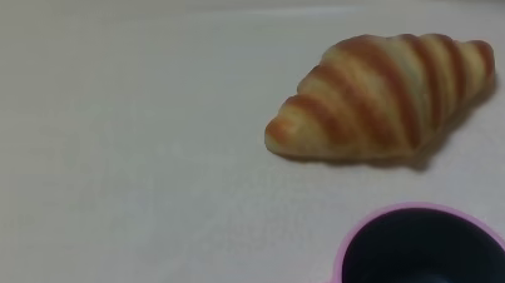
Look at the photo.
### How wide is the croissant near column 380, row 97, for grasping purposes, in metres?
0.067 m.

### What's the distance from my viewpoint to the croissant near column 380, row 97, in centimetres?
39.9 cm.

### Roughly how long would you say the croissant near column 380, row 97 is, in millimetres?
113 mm.

